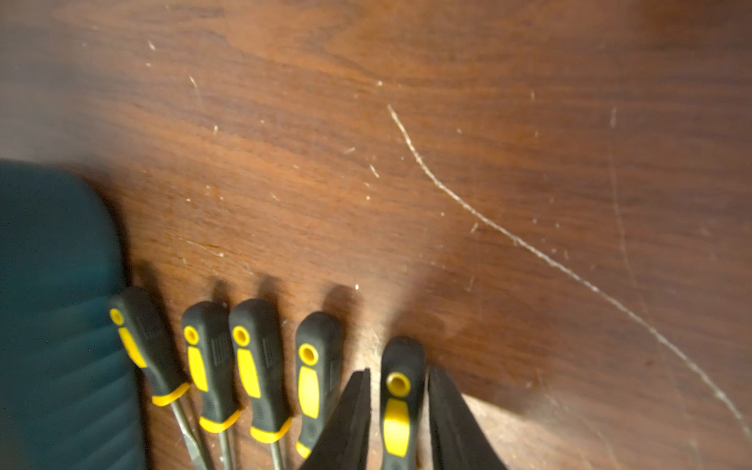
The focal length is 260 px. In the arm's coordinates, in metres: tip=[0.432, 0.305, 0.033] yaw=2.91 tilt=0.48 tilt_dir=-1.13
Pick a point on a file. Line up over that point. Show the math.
File: at (396, 423)
Where the gripper would land: (399, 389)
Gap right in the picture ~ -0.001 m
Gap up in the picture ~ -0.010 m
Picture right, in the arm's axes = (cos(yaw), sin(yaw)) = (cos(2.91), sin(2.91)) = (-0.973, 0.230)
Picture up, in the arm's axes = (-sin(yaw), cos(yaw)) = (-0.230, -0.973)
Move = gap right * picture right + gap up * picture up = -0.001 * (-0.973, 0.230) + (-0.010) * (-0.230, -0.973) = (0.003, 0.010) m
New position = tip + move = (0.432, 0.305) + (0.003, 0.010) = (0.435, 0.315) m
Distance to move = sqrt(0.003**2 + 0.010**2) = 0.010 m
Lined up before the move (within 0.02 m)? 0.010 < 0.02, so yes
